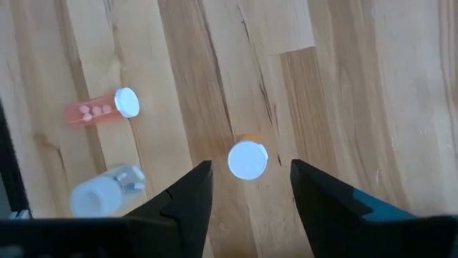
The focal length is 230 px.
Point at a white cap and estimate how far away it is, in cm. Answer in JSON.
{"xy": [247, 158], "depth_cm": 15.6}
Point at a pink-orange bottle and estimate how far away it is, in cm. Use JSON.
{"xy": [118, 104], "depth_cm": 19.8}
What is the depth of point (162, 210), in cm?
6.1
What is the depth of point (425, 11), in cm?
19.7
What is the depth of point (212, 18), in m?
0.212
